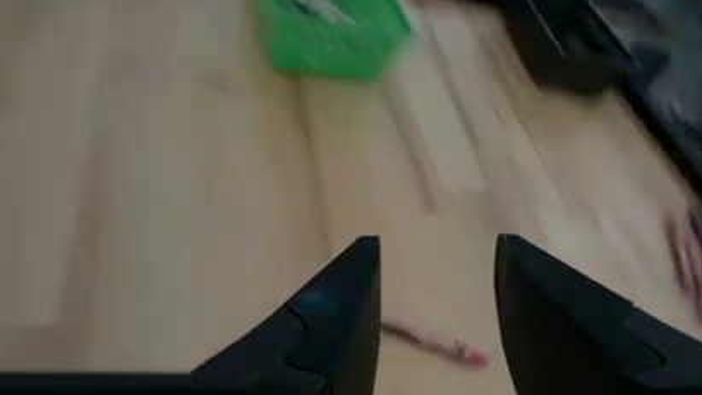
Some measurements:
What's the distance from my viewpoint to the surface at 677,230? Answer in m. Format: JSON
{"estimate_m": 0.470}
What's the distance from my viewpoint to the surface at 491,55? Answer in m. Format: JSON
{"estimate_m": 0.572}
What's the distance from my viewpoint to the surface at 11,294? Answer in m. Format: JSON
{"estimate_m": 0.263}
What's the distance from my viewpoint to the surface at 351,86? Answer in m. Format: JSON
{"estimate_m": 0.454}
